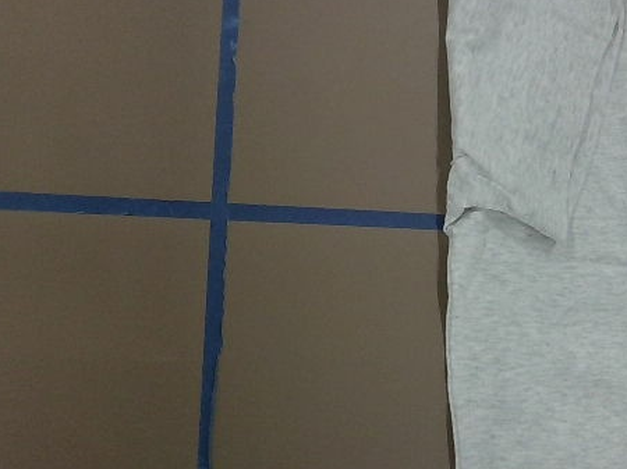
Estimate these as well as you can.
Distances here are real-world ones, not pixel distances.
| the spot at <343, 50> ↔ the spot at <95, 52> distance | 0.143 meters. |
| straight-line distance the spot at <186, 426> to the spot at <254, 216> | 0.117 meters. |
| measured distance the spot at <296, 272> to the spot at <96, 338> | 0.109 meters. |
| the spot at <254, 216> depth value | 0.369 meters. |
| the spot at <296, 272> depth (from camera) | 0.367 meters. |
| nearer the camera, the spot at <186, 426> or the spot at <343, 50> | The spot at <186, 426>. |
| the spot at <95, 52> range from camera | 0.374 meters. |
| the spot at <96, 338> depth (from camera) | 0.345 meters. |
